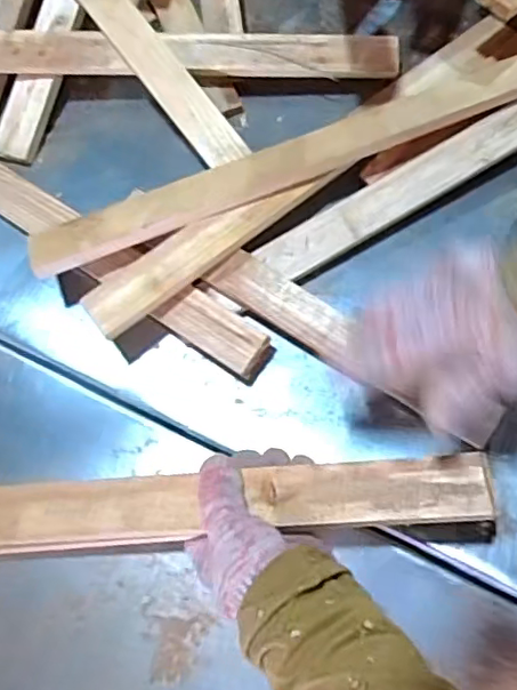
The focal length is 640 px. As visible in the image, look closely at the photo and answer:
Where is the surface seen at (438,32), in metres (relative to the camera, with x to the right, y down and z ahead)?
(0.191, -0.330, 0.623)

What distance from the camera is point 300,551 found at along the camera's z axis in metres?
0.417

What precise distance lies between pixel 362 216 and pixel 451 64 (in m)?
0.192

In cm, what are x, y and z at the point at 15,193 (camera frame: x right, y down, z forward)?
(-22.9, -14.6, 59.7)

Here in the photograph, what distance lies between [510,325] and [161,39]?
0.428 metres

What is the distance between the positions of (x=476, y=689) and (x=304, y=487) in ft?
0.633

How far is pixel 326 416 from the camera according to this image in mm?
541

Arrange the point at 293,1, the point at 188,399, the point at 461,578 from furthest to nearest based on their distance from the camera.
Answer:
the point at 293,1 > the point at 188,399 > the point at 461,578

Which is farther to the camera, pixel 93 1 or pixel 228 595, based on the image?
pixel 93 1

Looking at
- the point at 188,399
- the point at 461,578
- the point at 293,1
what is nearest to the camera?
the point at 461,578

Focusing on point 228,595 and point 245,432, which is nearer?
point 228,595

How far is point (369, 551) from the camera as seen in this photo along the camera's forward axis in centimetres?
51.4

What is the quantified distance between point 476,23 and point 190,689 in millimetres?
649

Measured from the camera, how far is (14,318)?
587mm

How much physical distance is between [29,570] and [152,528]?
13.6cm

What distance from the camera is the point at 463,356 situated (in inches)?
14.87

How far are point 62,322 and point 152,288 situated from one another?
0.373 ft

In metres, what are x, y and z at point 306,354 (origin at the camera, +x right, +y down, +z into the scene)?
(0.042, 0.005, 0.553)

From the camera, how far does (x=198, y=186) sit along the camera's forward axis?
0.540 metres

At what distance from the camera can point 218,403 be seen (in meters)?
0.555

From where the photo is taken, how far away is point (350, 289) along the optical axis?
0.569 metres

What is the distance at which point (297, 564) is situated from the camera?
41.1 cm

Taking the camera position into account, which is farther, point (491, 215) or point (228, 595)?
point (491, 215)
